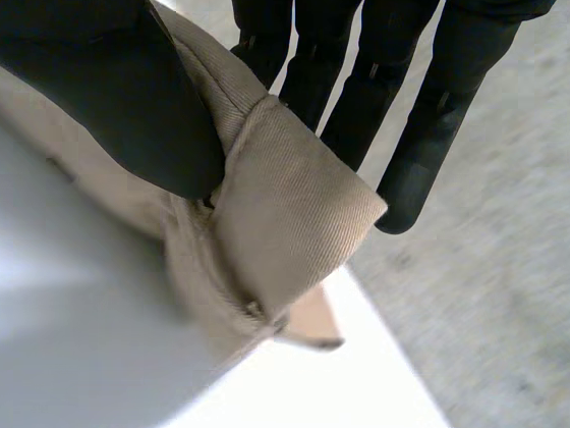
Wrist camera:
Question: Any idea how far the spot at column 559, row 260 is from the spot at column 180, row 402, in centimeters? Format: JSON
Answer: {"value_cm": 46.3}

Question: how far between the spot at column 291, row 422 and the spot at column 473, row 374
Answer in centimeters. Format: JSON
Answer: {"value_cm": 34.9}

Question: Need depth of the spot at column 291, row 422 from the camera. Answer in centimeters. Format: JSON
Answer: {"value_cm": 25.7}

